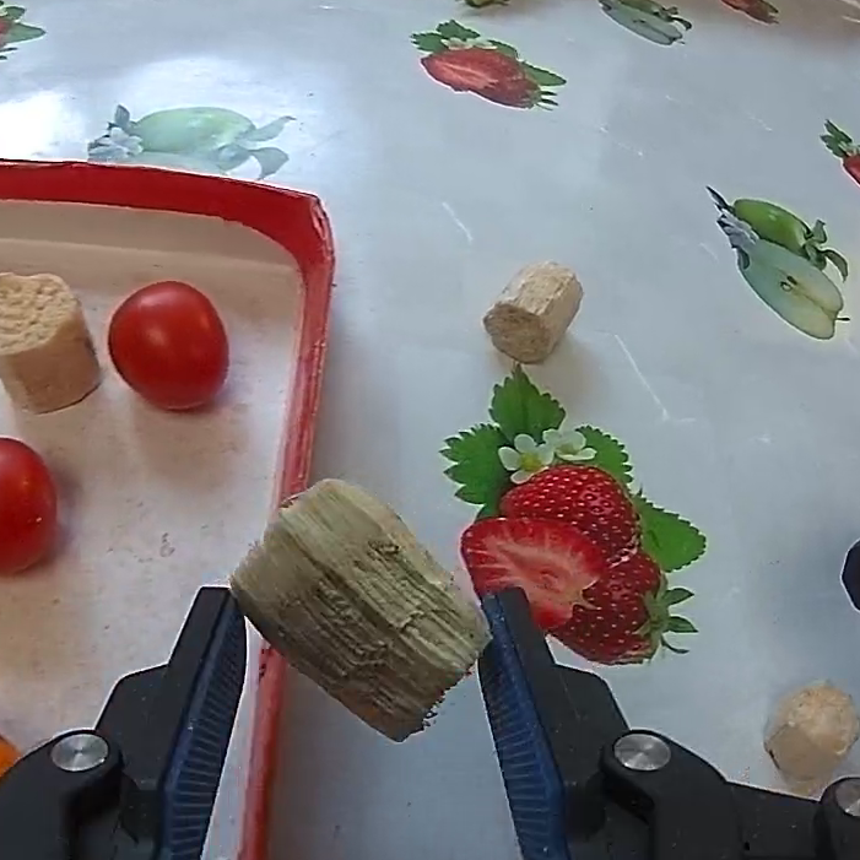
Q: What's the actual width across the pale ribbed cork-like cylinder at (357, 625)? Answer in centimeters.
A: around 3.7 centimeters
